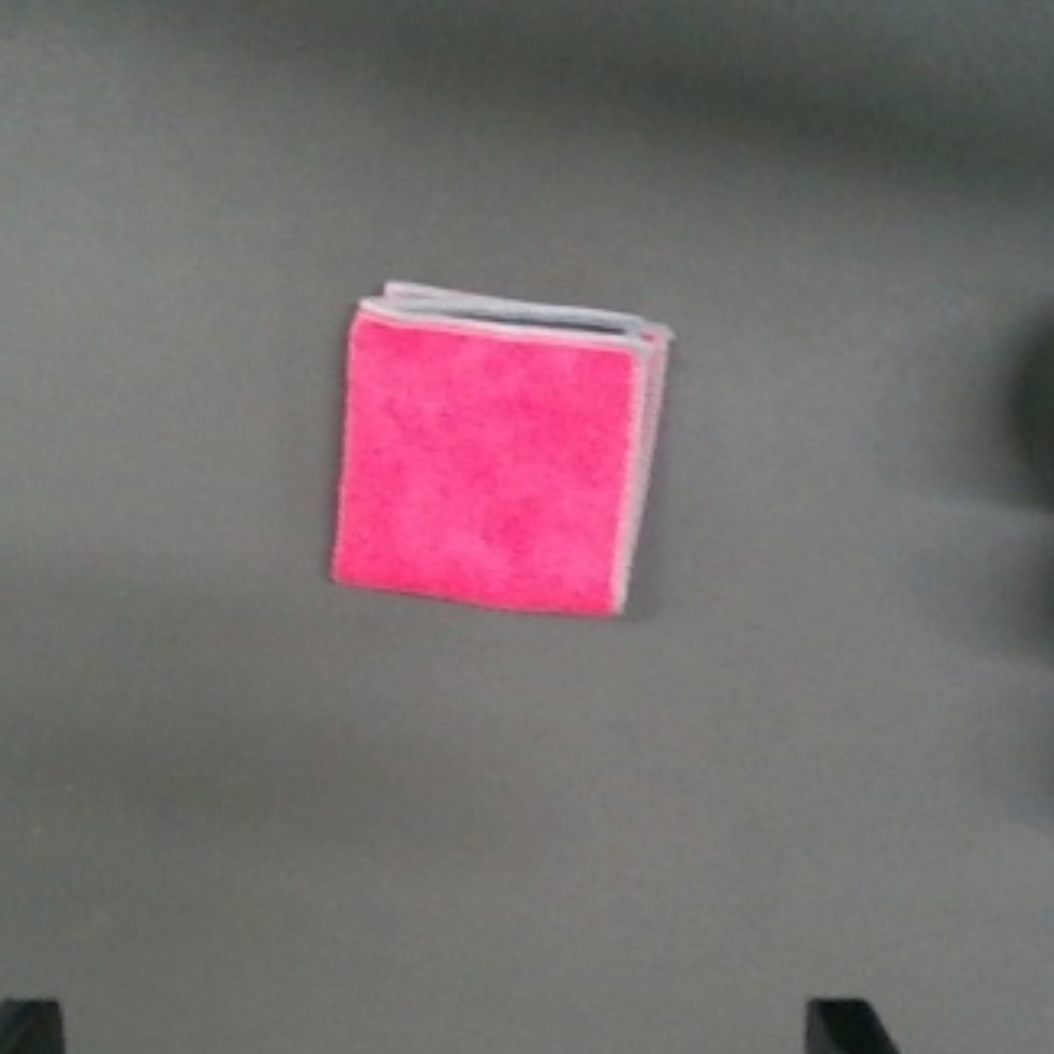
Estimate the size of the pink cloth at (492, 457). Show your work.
True span ≈ 12.2 cm
Opposite edges: (473, 604), (513, 304)
Span in pixels = sqrt((513 - 473)^2 + (604 - 304)^2) = 303 px
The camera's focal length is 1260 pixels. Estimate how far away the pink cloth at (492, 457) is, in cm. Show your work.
Distance from the camera = focal length * true span / span in pixels = 1260 * 12.2 / 303 = 50.7 cm
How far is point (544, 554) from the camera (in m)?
0.513
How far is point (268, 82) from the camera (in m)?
0.500
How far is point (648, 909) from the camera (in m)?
0.554
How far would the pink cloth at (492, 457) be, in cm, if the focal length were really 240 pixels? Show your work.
Distance from the camera = focal length * true span / span in pixels = 240 * 12.2 / 303 = 9.7 cm
